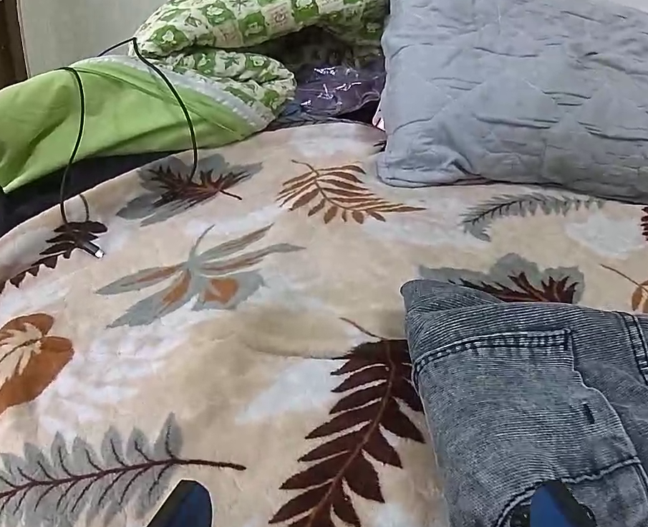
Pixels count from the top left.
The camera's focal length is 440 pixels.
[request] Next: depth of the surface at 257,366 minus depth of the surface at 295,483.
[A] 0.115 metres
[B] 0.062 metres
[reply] [B]
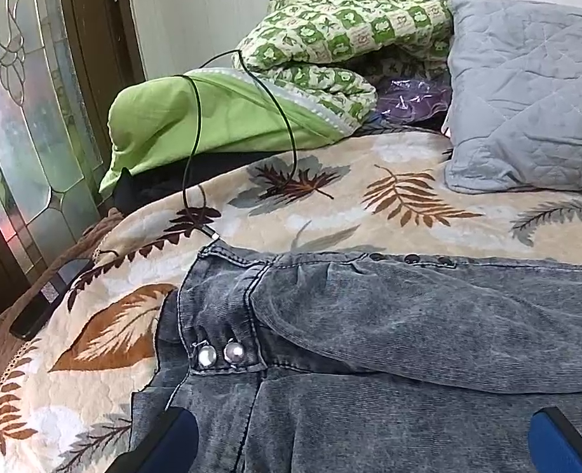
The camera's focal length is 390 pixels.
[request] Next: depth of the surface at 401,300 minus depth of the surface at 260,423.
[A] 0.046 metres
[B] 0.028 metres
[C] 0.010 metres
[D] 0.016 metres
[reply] [A]
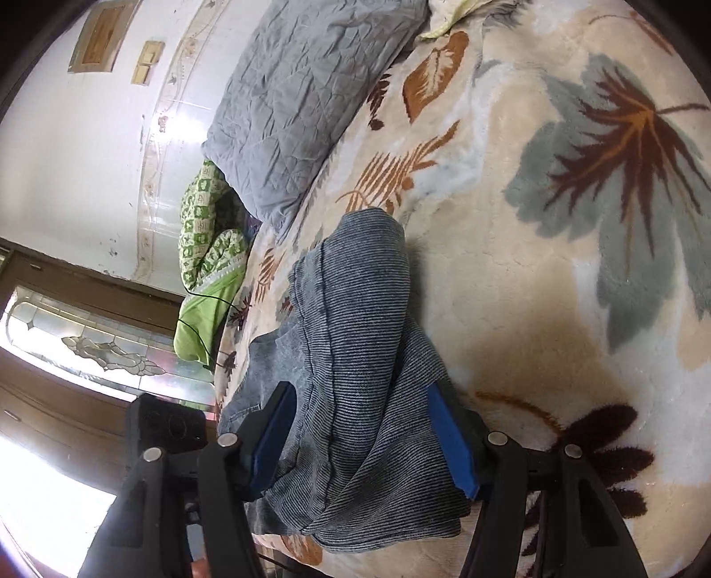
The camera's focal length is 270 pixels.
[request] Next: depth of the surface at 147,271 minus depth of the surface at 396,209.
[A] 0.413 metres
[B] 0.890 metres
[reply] [B]
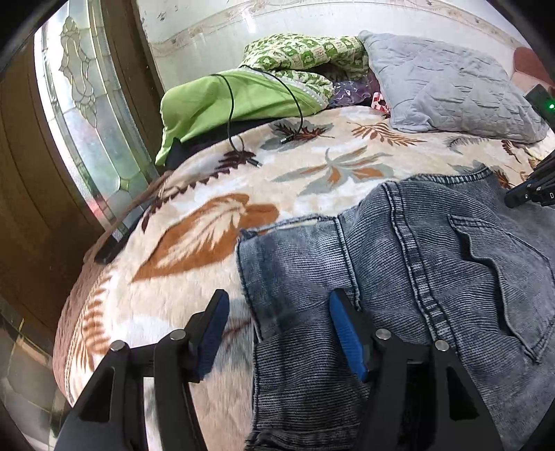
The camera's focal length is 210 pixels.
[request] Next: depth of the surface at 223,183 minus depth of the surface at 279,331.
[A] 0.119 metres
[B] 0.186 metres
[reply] [B]
